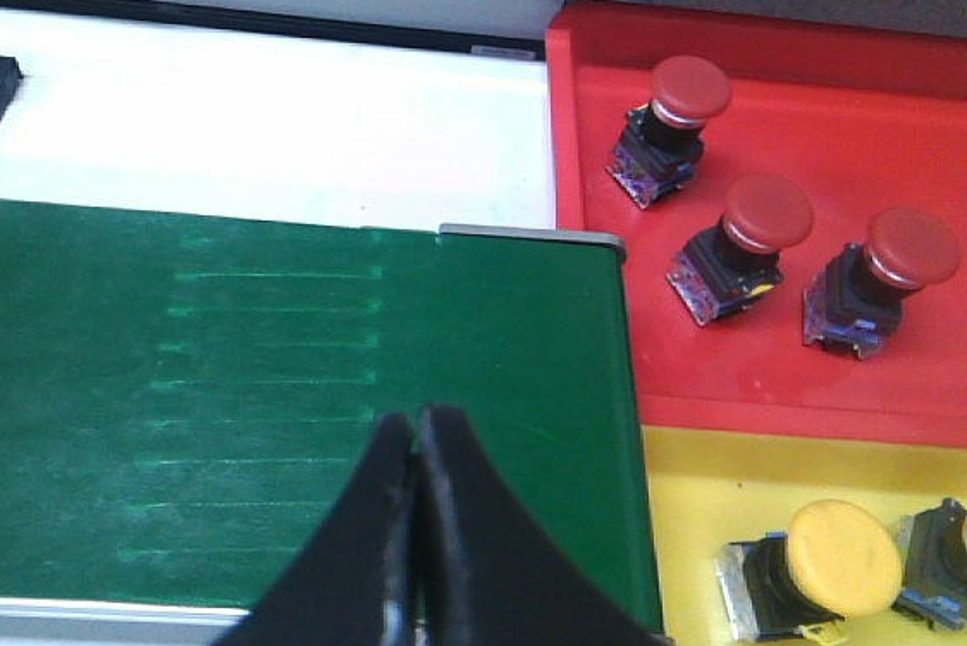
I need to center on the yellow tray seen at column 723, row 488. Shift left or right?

right

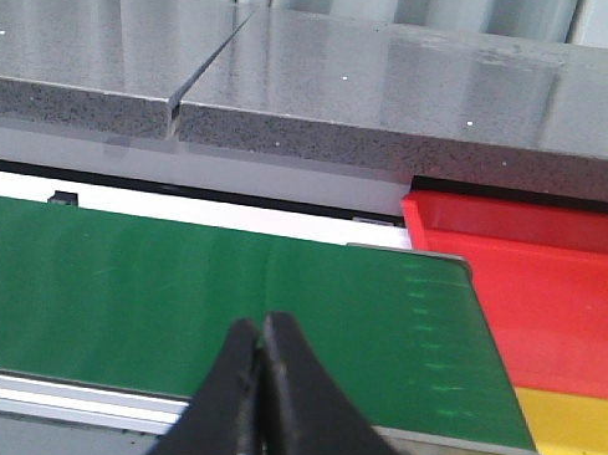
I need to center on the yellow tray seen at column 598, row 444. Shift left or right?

right

